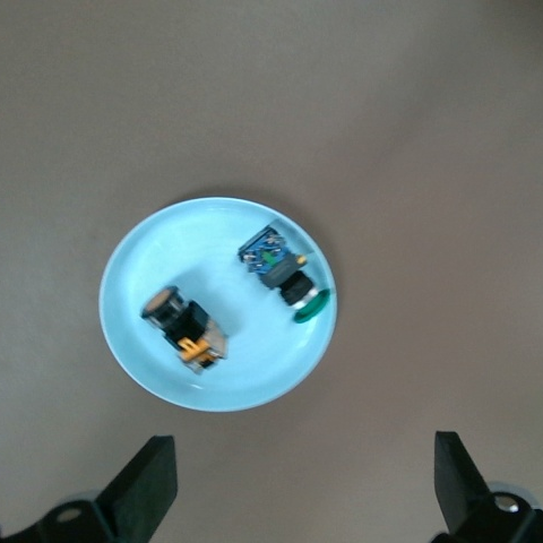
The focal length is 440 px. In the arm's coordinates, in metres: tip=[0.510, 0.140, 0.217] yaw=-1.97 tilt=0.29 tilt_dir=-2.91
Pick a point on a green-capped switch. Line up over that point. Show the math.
Green-capped switch: pixel (282, 273)
Spot straight below the gripper: (279, 281)
Gap right in the picture ≈ 0.003 m
Gap up in the picture ≈ 0.007 m
Picture right, in the arm's axes = (cos(yaw), sin(yaw)) = (cos(-1.97), sin(-1.97)) = (-0.389, -0.921)
Picture up, in the arm's axes = (-sin(yaw), cos(yaw)) = (0.921, -0.389)
Move = gap right × picture right + gap up × picture up = 0.003 × (-0.389, -0.921) + 0.007 × (0.921, -0.389) = (0.005, -0.005) m
New position = tip + move = (0.510, 0.140) + (0.005, -0.005) = (0.515, 0.135) m
Length of the move = √(0.005² + (-0.005)²) = 0.007 m
Lined up before moving (within 0.02 m)? 0.007 < 0.02, so yes
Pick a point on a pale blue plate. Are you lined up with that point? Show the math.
Pale blue plate: pixel (216, 302)
Spot straight below the gripper: (279, 281)
Gap right in the picture ≈ -0.053 m
Gap up in the picture ≈ -0.023 m
Picture right, in the arm's axes = (cos(yaw), sin(yaw)) = (cos(-1.97), sin(-1.97)) = (-0.389, -0.921)
Picture up, in the arm's axes = (-sin(yaw), cos(yaw)) = (0.921, -0.389)
Move = gap right × picture right + gap up × picture up = -0.053 × (-0.389, -0.921) + (-0.023) × (0.921, -0.389) = (-0.001, 0.058) m
New position = tip + move = (0.510, 0.140) + (-0.001, 0.058) = (0.509, 0.198) m
Length of the move = √((-0.001)² + 0.058²) = 0.058 m
Lined up (within 0.02 m)? 0.058 ≥ 0.02, so no
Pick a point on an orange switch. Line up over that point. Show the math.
Orange switch: pixel (183, 328)
Spot straight below the gripper: (279, 281)
Gap right in the picture ≈ -0.074 m
Gap up in the picture ≈ -0.029 m
Picture right, in the arm's axes = (cos(yaw), sin(yaw)) = (cos(-1.97), sin(-1.97)) = (-0.389, -0.921)
Picture up, in the arm's axes = (-sin(yaw), cos(yaw)) = (0.921, -0.389)
Move = gap right × picture right + gap up × picture up = -0.074 × (-0.389, -0.921) + (-0.029) × (0.921, -0.389) = (0.002, 0.079) m
New position = tip + move = (0.510, 0.140) + (0.002, 0.079) = (0.512, 0.219) m
Length of the move = √(0.002² + 0.079²) = 0.079 m
Lined up before moving (within 0.02 m)? 0.079 ≥ 0.02, so no
